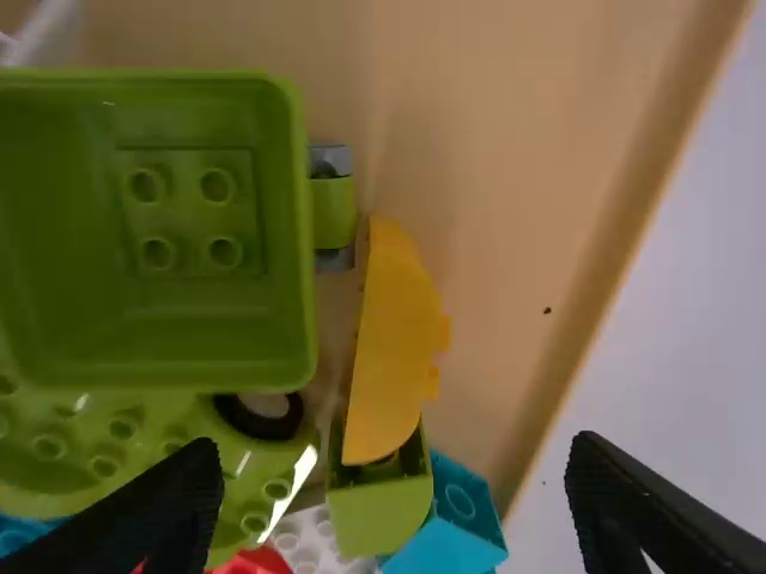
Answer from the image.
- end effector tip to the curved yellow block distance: 0.034 m
